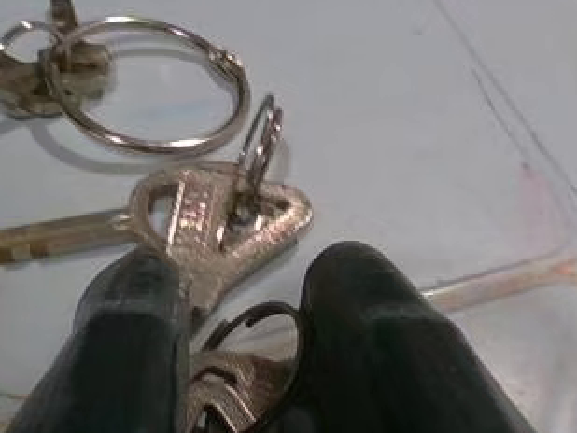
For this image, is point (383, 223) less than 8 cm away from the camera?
No
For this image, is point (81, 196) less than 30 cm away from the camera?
Yes
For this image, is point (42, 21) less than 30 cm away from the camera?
Yes
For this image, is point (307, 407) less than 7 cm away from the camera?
No
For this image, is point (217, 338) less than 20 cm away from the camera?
Yes
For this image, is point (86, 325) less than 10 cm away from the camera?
Yes
